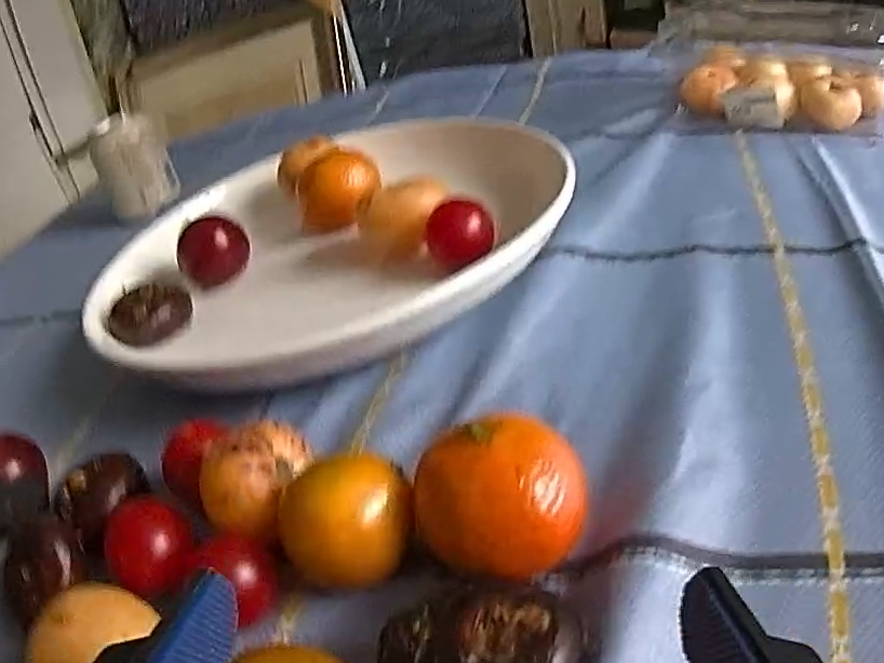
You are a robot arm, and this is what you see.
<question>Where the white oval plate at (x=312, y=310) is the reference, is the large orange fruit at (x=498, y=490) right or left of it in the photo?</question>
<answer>right</answer>
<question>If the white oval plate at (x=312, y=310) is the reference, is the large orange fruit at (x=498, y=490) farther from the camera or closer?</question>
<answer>closer</answer>
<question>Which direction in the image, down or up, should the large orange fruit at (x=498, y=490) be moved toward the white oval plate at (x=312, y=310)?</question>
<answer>up</answer>
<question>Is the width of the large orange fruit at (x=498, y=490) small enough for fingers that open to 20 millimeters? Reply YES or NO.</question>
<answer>NO</answer>
